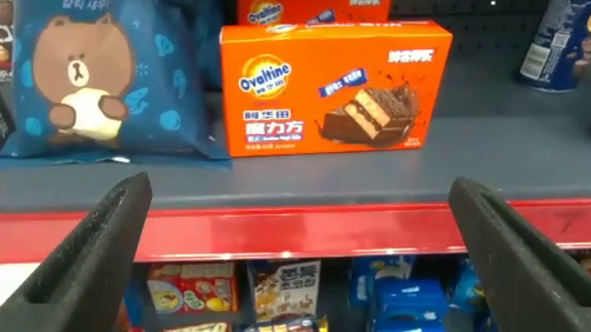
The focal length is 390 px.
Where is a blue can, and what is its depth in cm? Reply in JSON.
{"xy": [579, 15], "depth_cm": 38.8}
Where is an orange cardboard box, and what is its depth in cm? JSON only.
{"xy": [331, 88], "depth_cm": 30.7}
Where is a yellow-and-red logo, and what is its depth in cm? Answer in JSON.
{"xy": [263, 81], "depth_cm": 29.7}
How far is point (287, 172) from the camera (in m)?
0.324
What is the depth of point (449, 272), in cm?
64.7
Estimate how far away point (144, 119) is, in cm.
29.8
